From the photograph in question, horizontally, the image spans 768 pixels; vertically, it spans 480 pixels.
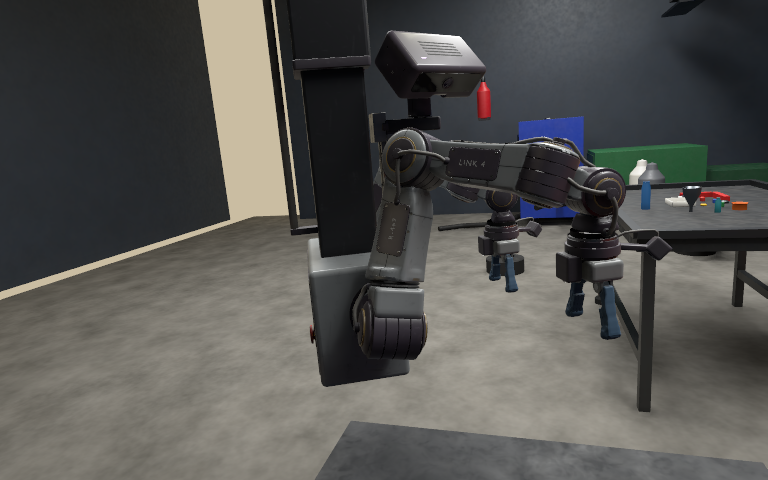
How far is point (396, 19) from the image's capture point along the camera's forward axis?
7.754 meters

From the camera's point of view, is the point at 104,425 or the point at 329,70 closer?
the point at 329,70

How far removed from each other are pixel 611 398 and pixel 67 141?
690.7cm

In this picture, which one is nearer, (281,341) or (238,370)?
(238,370)

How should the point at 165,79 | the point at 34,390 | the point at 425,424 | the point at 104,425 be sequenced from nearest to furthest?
the point at 425,424, the point at 104,425, the point at 34,390, the point at 165,79

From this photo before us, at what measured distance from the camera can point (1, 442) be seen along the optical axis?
2.477 meters

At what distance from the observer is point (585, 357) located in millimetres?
2862

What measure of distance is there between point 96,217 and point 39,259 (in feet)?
3.247

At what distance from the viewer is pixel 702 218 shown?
2.383 metres

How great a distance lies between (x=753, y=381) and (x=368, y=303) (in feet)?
8.707

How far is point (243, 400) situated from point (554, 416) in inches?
64.70

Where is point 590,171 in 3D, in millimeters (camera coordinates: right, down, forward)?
(261, -86, 610)

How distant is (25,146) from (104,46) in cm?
200.1

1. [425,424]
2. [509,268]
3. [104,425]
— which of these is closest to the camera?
[509,268]

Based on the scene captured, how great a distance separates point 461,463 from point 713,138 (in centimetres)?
772.8

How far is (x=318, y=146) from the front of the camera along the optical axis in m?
0.843

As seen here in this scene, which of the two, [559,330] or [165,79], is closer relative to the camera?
[559,330]

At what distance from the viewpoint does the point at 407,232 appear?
0.711 meters

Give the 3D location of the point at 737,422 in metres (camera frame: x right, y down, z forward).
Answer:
(1.576, 0.814, 2.156)

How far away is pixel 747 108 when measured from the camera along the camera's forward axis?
6683 millimetres

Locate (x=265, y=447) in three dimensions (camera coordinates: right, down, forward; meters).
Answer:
(-0.553, 0.968, 2.256)

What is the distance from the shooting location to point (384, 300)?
27.66 inches

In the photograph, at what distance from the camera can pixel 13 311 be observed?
471.8 centimetres
